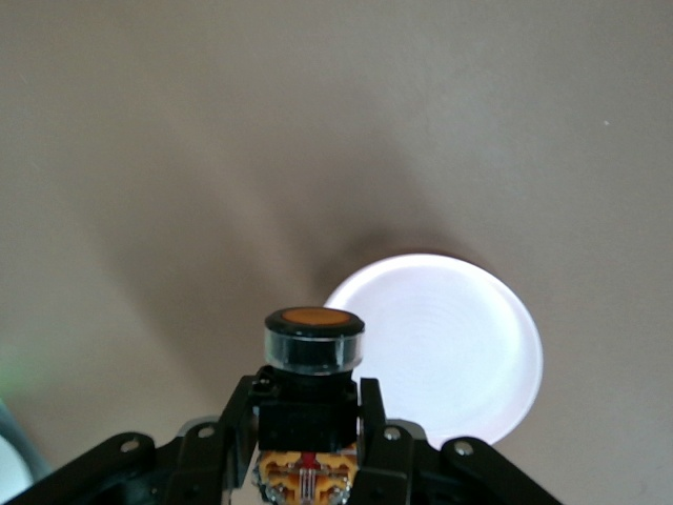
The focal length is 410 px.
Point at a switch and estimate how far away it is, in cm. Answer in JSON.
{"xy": [311, 352], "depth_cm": 12.5}
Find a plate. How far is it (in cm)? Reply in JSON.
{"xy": [451, 359], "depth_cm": 34.7}
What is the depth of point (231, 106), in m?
0.336
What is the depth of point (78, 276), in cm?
40.4
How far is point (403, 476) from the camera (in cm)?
9.4
